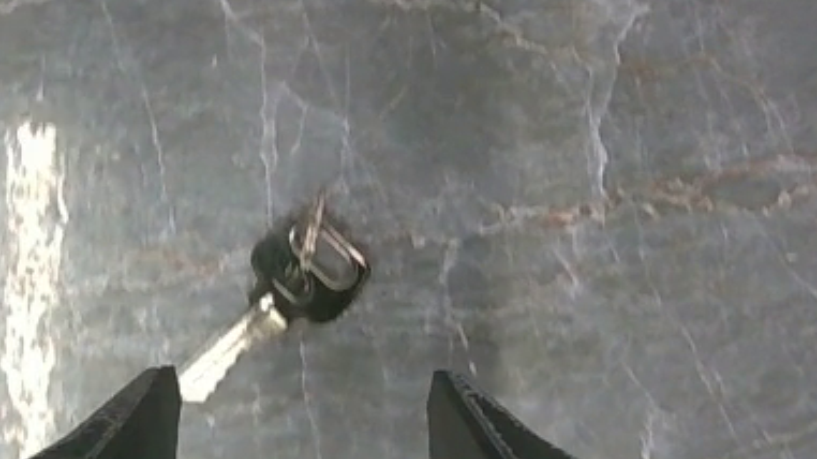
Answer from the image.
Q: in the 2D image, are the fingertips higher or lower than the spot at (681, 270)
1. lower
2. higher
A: 1
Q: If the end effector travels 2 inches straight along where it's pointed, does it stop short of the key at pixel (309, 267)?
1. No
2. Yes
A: 1
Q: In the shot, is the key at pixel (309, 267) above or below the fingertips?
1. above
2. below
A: 1
